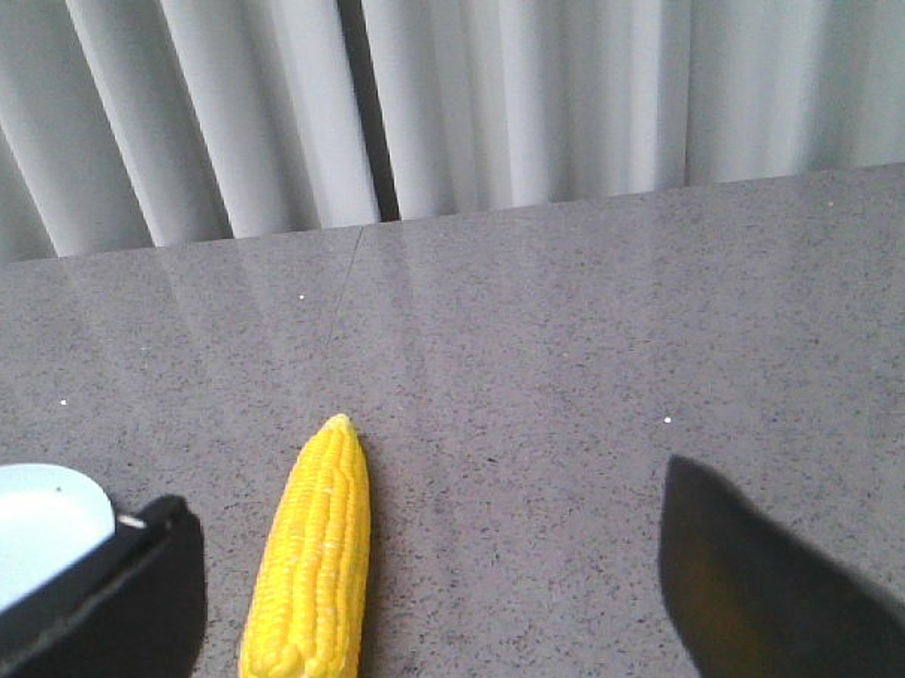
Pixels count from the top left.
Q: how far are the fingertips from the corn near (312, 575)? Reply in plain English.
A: Estimated at 8.5 in.
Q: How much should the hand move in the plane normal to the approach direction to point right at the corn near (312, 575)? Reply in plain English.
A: Move 2.0 in left and 5.2 in down.
